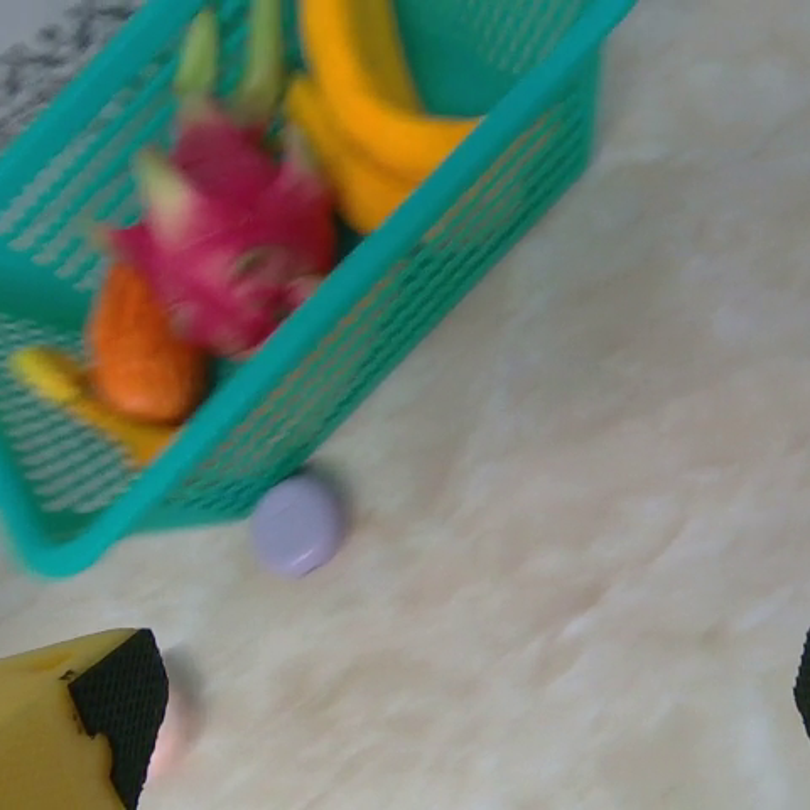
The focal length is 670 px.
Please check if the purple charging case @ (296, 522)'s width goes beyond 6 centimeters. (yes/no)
No.

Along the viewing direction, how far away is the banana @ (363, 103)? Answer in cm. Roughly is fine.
About 34 centimeters.

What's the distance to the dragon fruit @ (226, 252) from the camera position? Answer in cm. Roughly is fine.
About 30 centimeters from the camera.

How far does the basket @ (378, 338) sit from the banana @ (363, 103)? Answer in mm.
Approximately 127 millimeters.

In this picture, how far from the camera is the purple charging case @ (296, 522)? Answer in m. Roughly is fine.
It's 0.32 meters away.

